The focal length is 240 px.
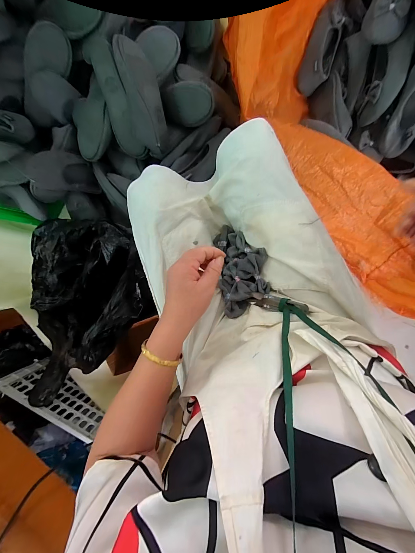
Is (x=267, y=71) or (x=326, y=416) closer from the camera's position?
(x=326, y=416)

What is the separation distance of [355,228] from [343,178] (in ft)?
0.465

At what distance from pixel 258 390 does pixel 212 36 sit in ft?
2.953

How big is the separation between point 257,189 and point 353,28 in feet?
2.340

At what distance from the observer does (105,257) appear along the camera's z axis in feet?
1.983

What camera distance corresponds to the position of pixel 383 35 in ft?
1.954

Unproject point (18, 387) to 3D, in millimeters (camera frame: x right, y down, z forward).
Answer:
(-592, 349, 744)

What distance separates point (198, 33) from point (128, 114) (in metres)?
0.318

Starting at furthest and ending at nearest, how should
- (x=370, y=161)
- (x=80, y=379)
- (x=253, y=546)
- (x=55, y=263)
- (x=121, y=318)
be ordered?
(x=80, y=379), (x=55, y=263), (x=370, y=161), (x=121, y=318), (x=253, y=546)

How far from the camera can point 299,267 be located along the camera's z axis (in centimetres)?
38.0

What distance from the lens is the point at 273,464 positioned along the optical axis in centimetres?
18.0

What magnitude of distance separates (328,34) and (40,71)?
80.8 cm

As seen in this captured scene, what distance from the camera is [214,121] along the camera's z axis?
67.5 centimetres

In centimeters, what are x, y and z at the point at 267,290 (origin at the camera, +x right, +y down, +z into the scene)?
(10.1, 2.3, 40.2)

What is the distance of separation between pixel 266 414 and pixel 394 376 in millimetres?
200

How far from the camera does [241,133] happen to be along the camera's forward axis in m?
0.416

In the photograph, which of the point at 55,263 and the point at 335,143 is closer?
the point at 335,143

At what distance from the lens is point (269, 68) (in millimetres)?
671

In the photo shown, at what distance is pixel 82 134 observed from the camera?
67.4 cm

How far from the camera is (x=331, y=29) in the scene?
68.7 centimetres

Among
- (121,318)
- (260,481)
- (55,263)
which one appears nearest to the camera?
(260,481)

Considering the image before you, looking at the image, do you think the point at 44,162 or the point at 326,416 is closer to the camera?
the point at 326,416

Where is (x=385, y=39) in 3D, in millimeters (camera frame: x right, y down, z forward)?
(445, -595, 596)
